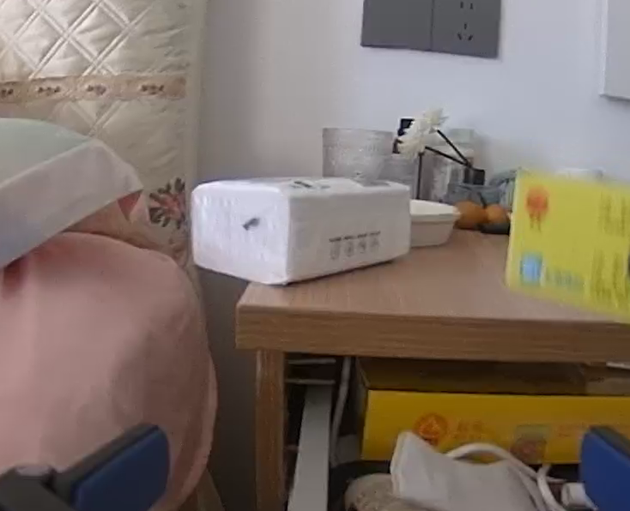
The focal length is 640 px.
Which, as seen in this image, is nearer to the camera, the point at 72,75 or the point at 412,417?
the point at 412,417

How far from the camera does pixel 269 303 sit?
0.342 m

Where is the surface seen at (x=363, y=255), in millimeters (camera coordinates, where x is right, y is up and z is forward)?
(32, 0, 422)

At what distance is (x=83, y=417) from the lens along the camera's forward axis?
31.4cm

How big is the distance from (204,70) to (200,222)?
389 millimetres

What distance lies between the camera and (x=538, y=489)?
0.348 meters

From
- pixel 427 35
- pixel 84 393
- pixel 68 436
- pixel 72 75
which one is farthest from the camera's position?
pixel 427 35

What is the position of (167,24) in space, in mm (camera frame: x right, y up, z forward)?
(-155, 238, 616)

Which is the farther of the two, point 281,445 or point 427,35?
point 427,35

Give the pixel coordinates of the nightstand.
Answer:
[386,304]

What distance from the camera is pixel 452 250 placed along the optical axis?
0.516 meters

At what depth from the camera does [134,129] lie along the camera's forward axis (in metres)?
0.618

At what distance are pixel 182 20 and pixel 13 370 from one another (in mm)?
450

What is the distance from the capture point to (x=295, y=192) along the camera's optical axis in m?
0.367

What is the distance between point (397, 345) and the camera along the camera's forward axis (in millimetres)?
335

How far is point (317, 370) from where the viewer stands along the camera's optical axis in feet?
1.314

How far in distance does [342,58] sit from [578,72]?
0.300 metres

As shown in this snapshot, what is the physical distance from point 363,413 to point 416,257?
6.11 inches
